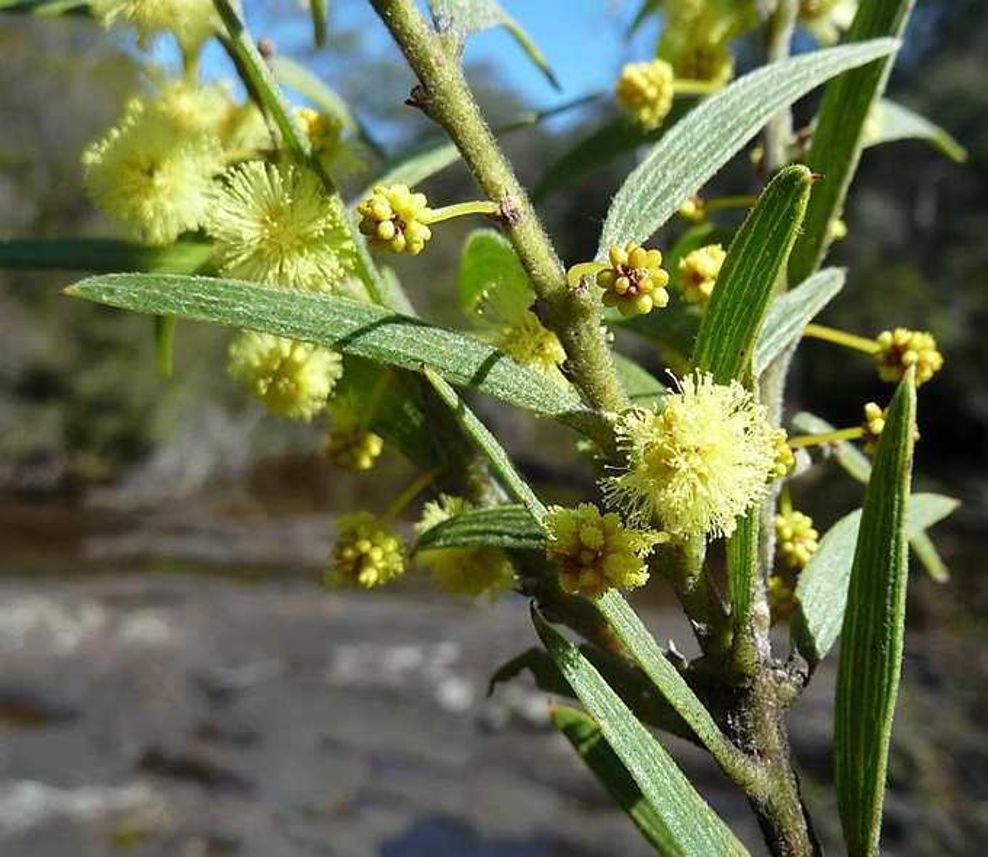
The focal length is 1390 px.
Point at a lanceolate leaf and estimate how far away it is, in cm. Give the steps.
Location: (345, 336)
Edges: (70, 288), (606, 427)
Size in the image = sqrt((606 - 70)^2 + (427 - 288)^2) = 554 px
Physical size: about 2.9 cm
Distance from the camera = focal length * physical size / size in the image = 1390 * 2.9 / 554 = 7.3 cm
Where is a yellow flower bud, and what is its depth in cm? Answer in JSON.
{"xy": [597, 549], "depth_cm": 7.2}
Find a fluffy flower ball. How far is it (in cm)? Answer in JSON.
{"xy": [695, 459], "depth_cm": 7.6}
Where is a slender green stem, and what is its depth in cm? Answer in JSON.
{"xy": [841, 339], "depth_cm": 9.7}
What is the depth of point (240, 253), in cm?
8.8
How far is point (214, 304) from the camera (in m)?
0.072
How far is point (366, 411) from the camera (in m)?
0.091
